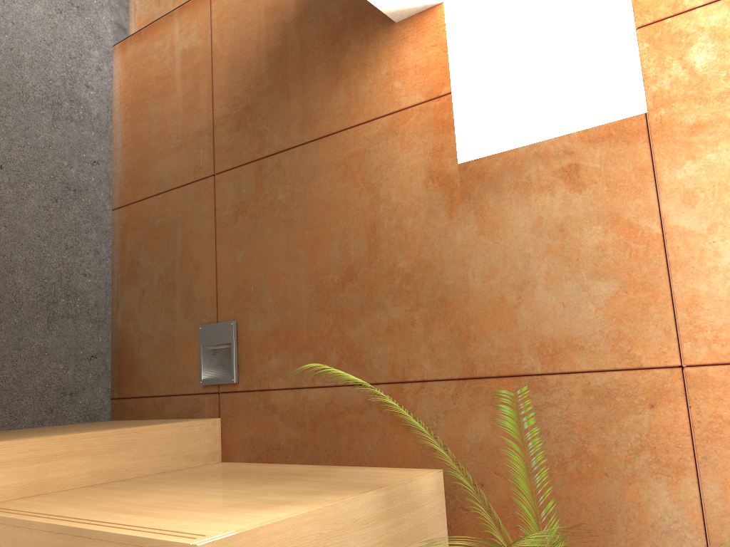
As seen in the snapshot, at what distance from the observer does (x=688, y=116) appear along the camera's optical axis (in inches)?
68.0

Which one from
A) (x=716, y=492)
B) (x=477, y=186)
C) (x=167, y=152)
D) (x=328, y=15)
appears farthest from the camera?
(x=167, y=152)

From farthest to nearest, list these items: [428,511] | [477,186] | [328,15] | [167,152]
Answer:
[167,152]
[328,15]
[477,186]
[428,511]

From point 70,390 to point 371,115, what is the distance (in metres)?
1.92

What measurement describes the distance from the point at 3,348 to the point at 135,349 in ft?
1.84

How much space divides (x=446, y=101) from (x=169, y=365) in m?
1.72

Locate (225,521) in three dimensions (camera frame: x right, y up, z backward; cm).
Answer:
(-32, -57, -145)

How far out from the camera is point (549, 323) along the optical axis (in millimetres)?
1894

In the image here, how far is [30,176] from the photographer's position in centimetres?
298

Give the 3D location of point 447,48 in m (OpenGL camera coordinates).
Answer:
(0.29, 0.78, -2.20)

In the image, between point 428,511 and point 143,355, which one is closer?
point 428,511

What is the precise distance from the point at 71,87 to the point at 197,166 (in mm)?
897

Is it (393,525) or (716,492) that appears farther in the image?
(393,525)

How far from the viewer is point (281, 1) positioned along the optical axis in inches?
107

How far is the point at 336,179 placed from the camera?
2.44 m

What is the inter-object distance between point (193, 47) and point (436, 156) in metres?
1.54

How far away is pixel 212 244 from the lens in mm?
2817

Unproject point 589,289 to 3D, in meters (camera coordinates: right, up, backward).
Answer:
(0.65, -0.05, -1.83)

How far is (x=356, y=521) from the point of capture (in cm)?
165

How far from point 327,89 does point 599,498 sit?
1746mm

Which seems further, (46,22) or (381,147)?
(46,22)

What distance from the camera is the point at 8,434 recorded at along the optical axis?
241cm

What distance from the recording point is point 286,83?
2647 millimetres
